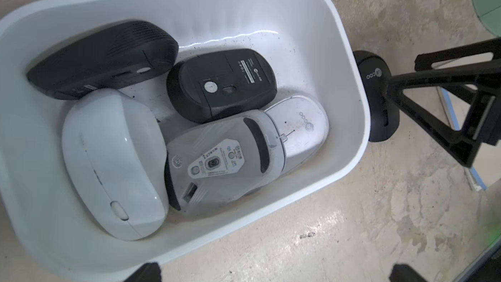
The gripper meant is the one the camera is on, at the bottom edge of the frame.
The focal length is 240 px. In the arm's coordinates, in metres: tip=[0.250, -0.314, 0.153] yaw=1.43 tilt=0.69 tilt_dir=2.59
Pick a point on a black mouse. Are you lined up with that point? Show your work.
Black mouse: at (373, 69)
Going straight down, the gripper lands at: (233, 221)
Error right in the image ≈ 0.140 m
Error up in the image ≈ 0.141 m
Image right, in the arm's axes = (cos(yaw), sin(yaw)) = (cos(1.43), sin(1.43)) = (0.140, 0.990)
Image up, in the arm's axes = (-sin(yaw), cos(yaw)) = (-0.990, 0.140)
Move = error right · image right + error up · image up = 0.140 · (0.140, 0.990) + 0.141 · (-0.990, 0.140) = (-0.120, 0.158) m
Goal = tip + move = (0.250, -0.314) + (-0.120, 0.158) = (0.130, -0.156) m
Distance to move = √((-0.120)² + 0.158²) = 0.198 m
Lined up (within 0.02 m)? 0.198 ≥ 0.02, so no
